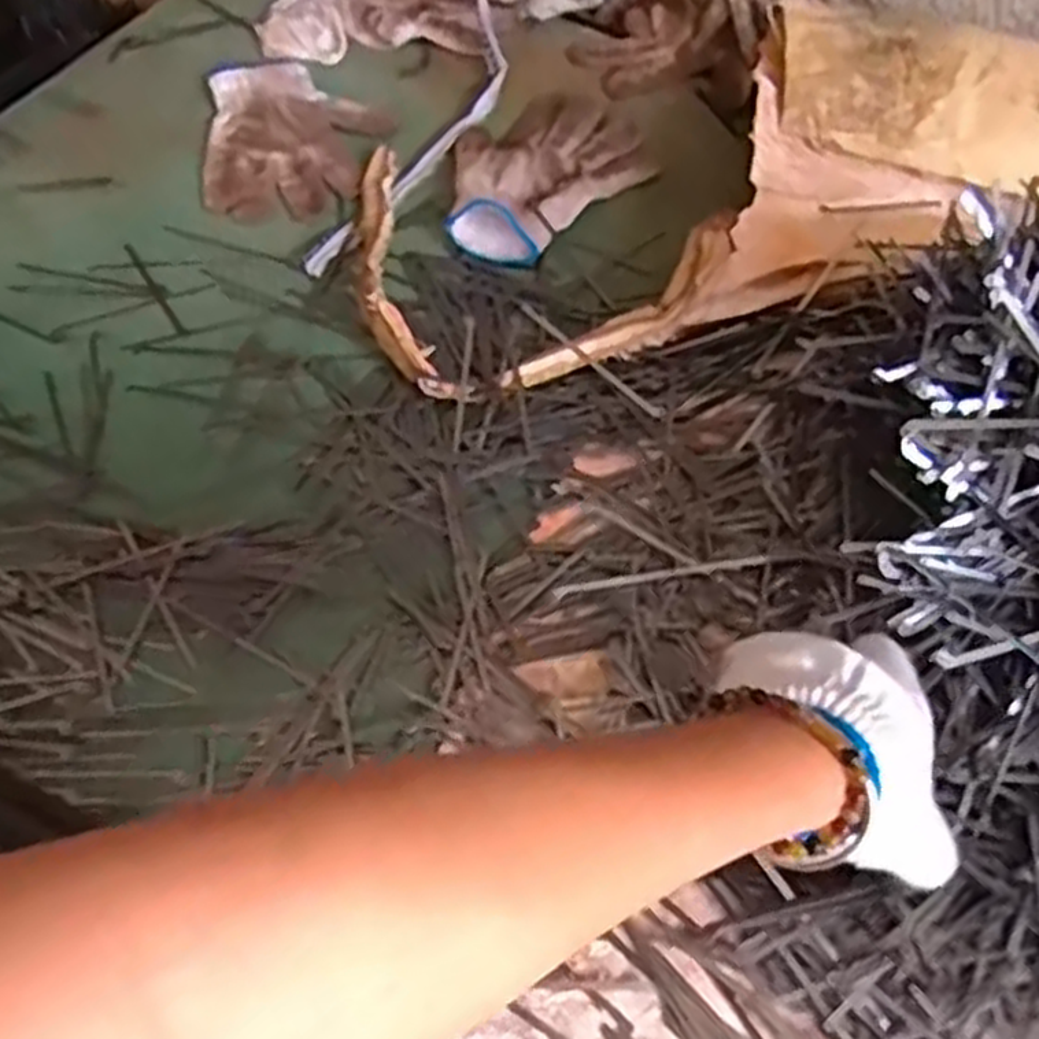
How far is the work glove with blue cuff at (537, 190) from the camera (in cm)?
70.7
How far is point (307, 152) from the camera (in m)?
0.737
